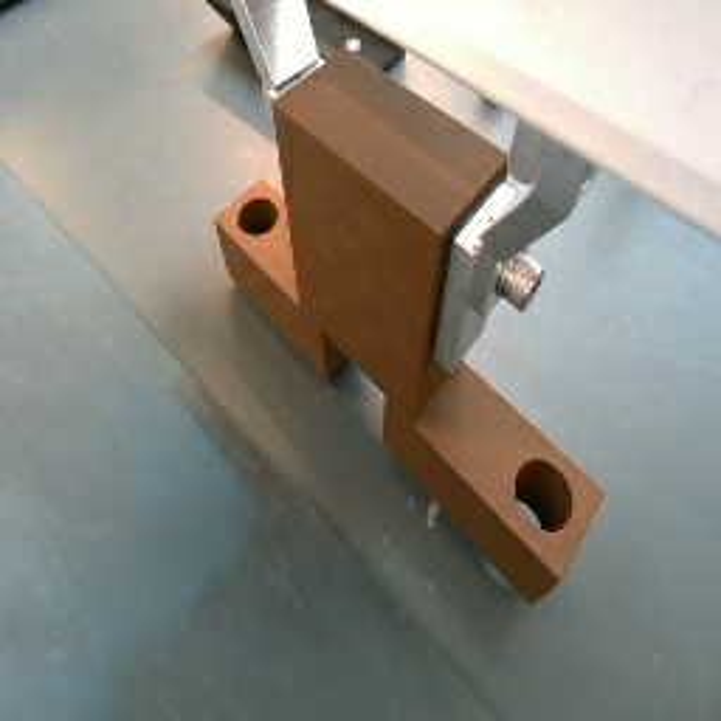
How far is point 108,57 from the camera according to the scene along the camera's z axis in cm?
31.7

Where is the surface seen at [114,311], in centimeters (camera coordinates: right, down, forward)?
(-11.3, -1.7, 20.8)

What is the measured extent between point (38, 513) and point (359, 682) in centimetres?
13.0

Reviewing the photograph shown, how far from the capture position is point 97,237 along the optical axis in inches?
9.68

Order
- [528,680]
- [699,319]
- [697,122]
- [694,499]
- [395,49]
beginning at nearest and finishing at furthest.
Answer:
[697,122] < [528,680] < [694,499] < [699,319] < [395,49]

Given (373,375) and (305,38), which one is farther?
(373,375)

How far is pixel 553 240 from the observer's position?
0.245m

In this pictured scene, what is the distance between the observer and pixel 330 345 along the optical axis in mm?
191

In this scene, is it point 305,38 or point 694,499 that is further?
point 694,499

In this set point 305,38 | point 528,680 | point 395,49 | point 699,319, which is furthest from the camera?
point 395,49

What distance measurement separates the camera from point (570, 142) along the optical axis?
0.068m

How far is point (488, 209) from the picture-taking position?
11.0 cm

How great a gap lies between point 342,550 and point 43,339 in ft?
0.496

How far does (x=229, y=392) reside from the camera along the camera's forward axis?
8.15 inches

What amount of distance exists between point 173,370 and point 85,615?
0.079 meters

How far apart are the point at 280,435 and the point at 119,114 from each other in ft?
0.700

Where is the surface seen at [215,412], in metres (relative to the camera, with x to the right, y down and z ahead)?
(-0.061, 0.018, 0.196)

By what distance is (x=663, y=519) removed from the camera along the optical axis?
18.3cm

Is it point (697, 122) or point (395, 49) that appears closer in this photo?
point (697, 122)

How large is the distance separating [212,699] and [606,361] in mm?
203

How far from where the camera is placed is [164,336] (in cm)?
21.9

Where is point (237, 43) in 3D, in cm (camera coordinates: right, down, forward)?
(-8.5, -17.6, 32.3)
